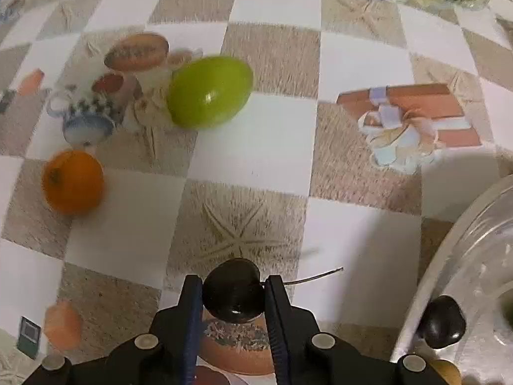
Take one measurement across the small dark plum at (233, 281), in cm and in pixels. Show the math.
Physical size ≈ 2.8 cm
Endpoints: (233, 258), (233, 324)
Apparent size = 324 - 258 = 66 px
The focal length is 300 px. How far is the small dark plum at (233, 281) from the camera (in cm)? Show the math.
Depth = focal length × physical size / apparent size = 300 × 2.8 / 66 = 12.7 cm
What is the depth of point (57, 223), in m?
0.17
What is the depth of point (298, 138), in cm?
16.4
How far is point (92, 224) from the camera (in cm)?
16.6
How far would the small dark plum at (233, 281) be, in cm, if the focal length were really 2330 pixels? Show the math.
Depth = focal length × physical size / apparent size = 2330 × 2.8 / 66 = 98.8 cm
